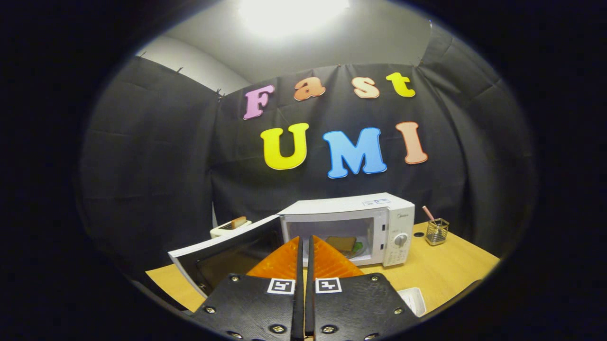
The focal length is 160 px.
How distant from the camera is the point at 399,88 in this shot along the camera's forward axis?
0.75 metres

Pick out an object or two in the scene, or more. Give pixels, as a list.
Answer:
- wooden bench [450, 269]

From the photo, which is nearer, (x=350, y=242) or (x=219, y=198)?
(x=350, y=242)

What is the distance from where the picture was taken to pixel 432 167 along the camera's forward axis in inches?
26.65

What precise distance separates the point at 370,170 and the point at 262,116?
813mm

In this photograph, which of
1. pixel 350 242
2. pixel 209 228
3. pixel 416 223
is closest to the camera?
pixel 350 242

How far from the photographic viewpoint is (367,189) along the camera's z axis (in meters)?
0.78

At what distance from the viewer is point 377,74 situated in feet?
2.60

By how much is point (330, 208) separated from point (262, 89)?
112.3cm

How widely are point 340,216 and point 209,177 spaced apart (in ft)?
3.31

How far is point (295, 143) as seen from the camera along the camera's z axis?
898mm

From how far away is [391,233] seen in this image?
1.133 ft

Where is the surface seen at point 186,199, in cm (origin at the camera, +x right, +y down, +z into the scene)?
(-79.6, 17.3, 77.6)

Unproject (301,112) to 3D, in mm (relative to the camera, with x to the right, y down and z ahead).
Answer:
(-39, -461, 906)

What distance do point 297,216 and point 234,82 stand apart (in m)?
2.37

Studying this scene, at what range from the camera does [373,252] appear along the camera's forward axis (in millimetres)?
387

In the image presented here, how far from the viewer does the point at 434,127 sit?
25.99 inches
